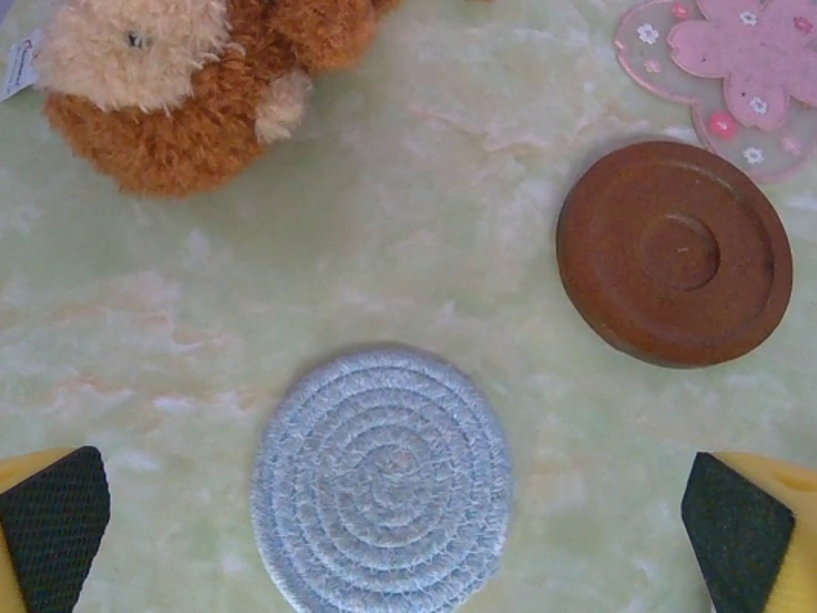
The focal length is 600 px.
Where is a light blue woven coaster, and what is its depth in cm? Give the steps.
Pixel: (383, 485)
Opposite edges: (253, 485), (511, 485)
Apparent size = 511 − 253 = 258 px
Actual size ≈ 10.2 cm
Depth = focal length × actual size / apparent size = 600 × 10.2 / 258 = 23.7 cm
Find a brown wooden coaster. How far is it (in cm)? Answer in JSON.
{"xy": [675, 252], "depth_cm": 28.2}
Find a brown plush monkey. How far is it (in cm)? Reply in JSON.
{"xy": [203, 25], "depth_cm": 20.7}
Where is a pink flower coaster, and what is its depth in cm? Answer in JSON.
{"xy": [754, 49], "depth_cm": 32.8}
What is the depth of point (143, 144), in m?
0.22
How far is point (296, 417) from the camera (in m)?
0.24
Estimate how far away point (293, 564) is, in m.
0.23
